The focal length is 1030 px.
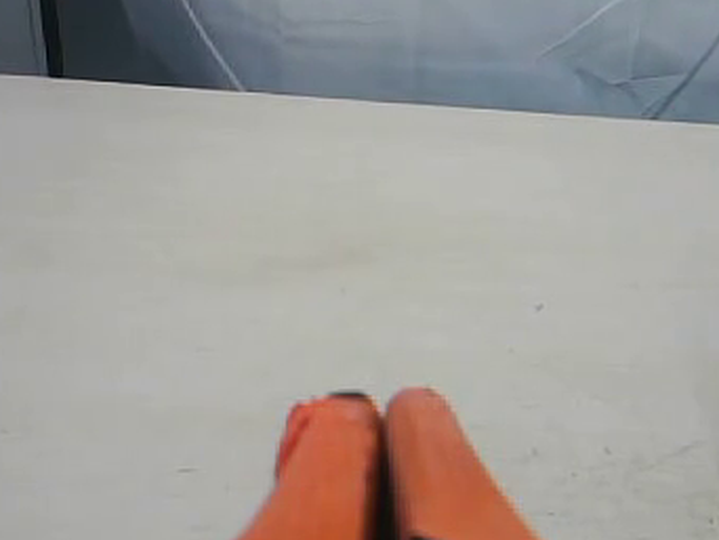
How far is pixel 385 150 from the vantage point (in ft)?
1.995

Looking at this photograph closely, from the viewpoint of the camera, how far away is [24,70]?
1.050 metres

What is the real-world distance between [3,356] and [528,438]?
215 mm

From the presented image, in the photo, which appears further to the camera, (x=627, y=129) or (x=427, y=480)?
(x=627, y=129)

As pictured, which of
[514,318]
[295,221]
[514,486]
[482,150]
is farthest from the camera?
[482,150]

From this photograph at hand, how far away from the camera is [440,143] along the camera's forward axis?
62.0 cm

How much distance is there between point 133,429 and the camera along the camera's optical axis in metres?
0.398

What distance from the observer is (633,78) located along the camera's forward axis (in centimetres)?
70.5

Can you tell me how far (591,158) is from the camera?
0.611 m

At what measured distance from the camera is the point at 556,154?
2.014ft

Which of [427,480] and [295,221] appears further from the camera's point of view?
[295,221]

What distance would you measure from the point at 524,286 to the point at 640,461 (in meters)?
0.119

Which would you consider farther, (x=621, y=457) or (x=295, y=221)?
(x=295, y=221)

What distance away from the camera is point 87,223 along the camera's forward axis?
521mm

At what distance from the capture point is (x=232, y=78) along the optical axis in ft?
2.469

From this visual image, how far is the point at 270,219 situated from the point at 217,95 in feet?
0.534

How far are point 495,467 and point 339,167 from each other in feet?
0.803

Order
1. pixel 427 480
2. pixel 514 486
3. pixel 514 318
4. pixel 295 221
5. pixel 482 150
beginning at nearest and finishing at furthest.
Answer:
1. pixel 427 480
2. pixel 514 486
3. pixel 514 318
4. pixel 295 221
5. pixel 482 150

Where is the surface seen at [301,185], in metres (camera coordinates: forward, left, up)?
(0.566, 0.032, 0.046)

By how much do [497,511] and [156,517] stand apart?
0.953 ft

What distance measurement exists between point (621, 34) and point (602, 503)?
1.327ft

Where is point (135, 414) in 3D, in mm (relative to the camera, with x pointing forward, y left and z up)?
(404, 86, -55)

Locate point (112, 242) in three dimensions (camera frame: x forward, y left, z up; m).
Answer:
(0.507, 0.121, 0.014)
